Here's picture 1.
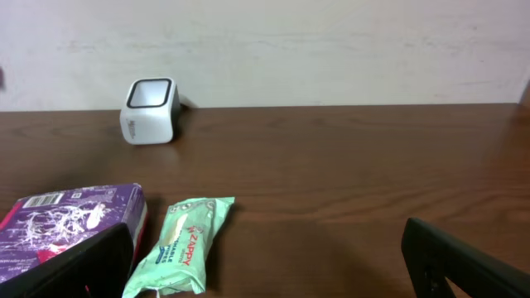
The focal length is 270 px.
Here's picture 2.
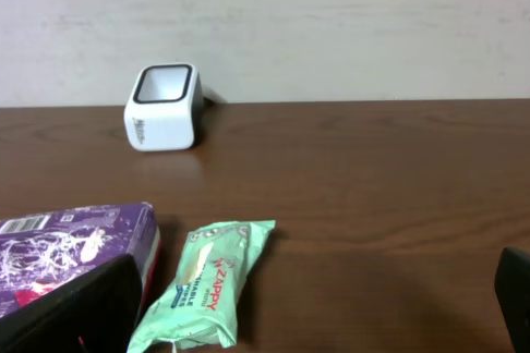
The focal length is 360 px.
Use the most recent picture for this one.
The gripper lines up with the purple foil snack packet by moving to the left.
